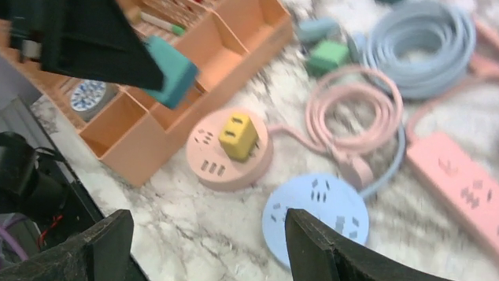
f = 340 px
The camera is separated from the yellow plug at (238, 138) by 372 millimetres.
I need to move sideways to line up with the round blue power strip at (316, 193), and the move is 106 millimetres right.
Measured at the fingertips, my distance to the teal plug at (177, 67) is 156 millimetres.
